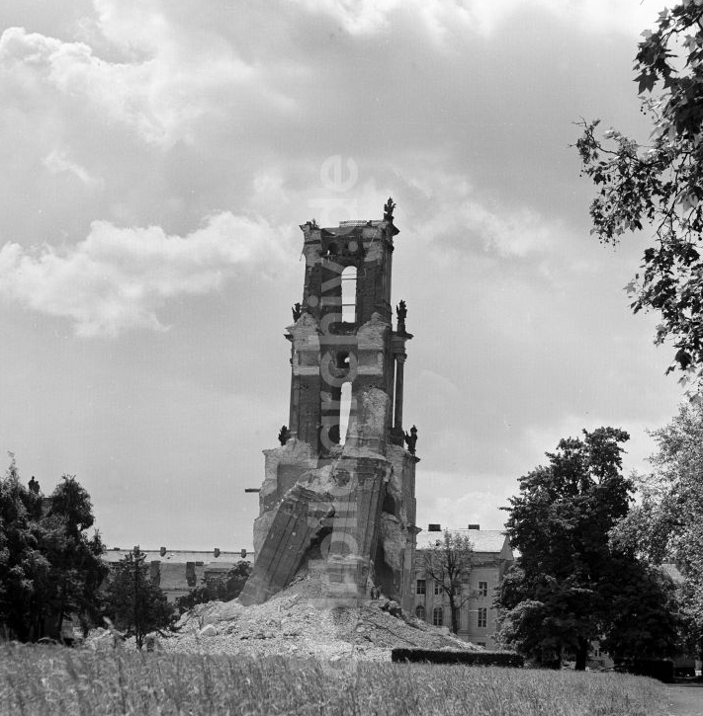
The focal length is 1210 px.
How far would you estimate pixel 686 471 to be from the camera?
4589cm

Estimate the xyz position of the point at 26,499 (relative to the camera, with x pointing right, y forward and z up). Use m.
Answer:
(-17.79, 65.90, -7.74)

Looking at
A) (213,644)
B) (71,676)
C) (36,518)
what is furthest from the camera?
(36,518)

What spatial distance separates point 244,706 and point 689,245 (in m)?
8.84

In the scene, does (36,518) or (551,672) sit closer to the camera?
(551,672)

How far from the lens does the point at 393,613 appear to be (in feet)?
174

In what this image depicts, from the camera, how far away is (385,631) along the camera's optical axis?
4995 cm

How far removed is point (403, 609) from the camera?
2199 inches

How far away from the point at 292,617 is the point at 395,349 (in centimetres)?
1461

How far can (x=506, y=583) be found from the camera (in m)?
61.8

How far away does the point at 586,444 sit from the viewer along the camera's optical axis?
209 feet

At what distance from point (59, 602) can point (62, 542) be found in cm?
316

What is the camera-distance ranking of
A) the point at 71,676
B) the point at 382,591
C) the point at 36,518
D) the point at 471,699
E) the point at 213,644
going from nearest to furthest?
the point at 71,676
the point at 471,699
the point at 213,644
the point at 382,591
the point at 36,518

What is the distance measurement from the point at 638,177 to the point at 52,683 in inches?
399

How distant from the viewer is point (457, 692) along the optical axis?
16619 mm

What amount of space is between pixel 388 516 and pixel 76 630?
29246 mm

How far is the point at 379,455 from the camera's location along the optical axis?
5490 centimetres

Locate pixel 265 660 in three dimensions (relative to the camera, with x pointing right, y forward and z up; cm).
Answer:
(-126, 1767, -445)

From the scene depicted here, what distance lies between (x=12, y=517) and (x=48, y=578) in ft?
12.0

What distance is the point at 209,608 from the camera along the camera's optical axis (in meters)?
54.9

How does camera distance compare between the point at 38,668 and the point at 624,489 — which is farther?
the point at 624,489

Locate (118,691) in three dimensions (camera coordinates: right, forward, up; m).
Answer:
(-1.94, 9.96, -2.78)

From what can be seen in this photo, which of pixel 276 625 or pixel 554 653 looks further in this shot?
pixel 554 653
